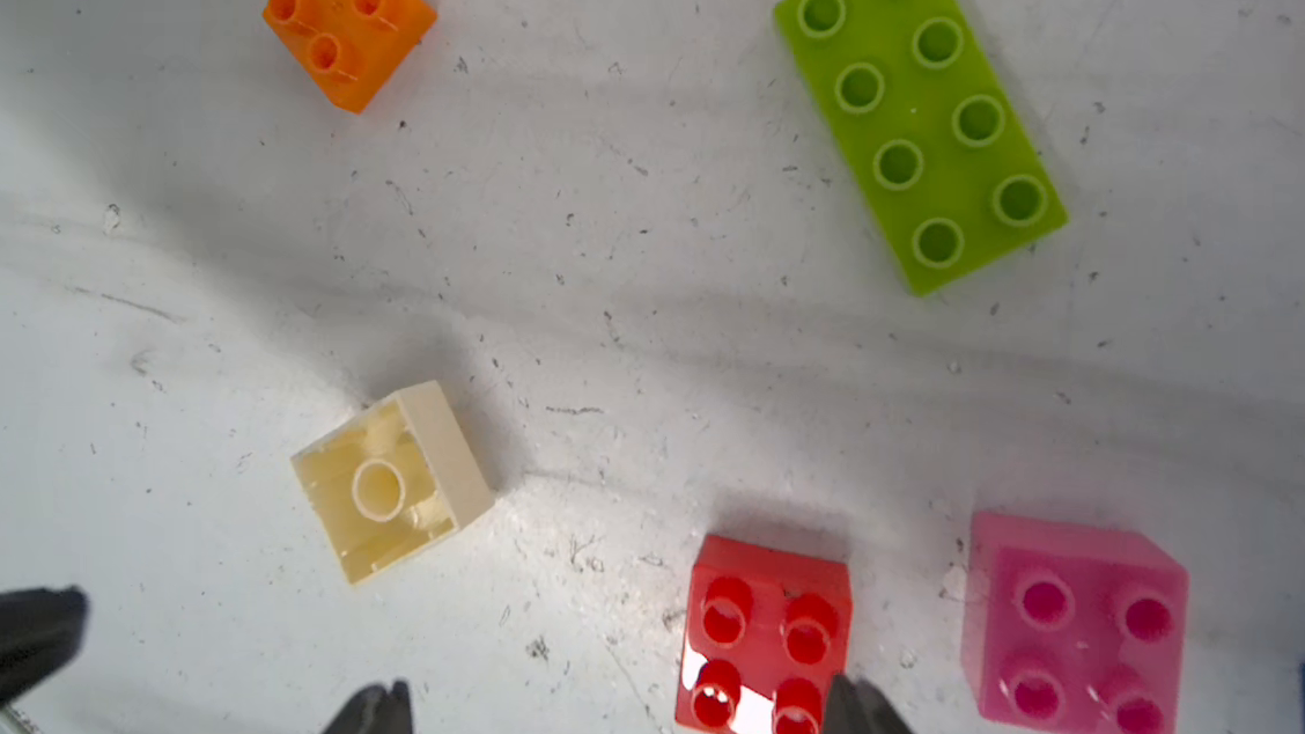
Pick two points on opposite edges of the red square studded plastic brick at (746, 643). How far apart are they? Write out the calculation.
True size ≈ 3.2 cm
Edge pixels: (685, 629), (846, 667)
Size in the image = √((846 − 685)² + (667 − 629)²) = 165 px
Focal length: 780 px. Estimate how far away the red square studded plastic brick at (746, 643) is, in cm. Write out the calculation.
Depth = focal length × true size ÷ size in the image = 780 × 3.2 ÷ 165 = 15.1 cm
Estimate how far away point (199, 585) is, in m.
0.21
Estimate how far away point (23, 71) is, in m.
0.22
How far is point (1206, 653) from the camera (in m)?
0.15
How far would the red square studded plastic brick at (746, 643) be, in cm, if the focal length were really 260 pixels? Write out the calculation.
Depth = focal length × true size ÷ size in the image = 260 × 3.2 ÷ 165 = 5.0 cm
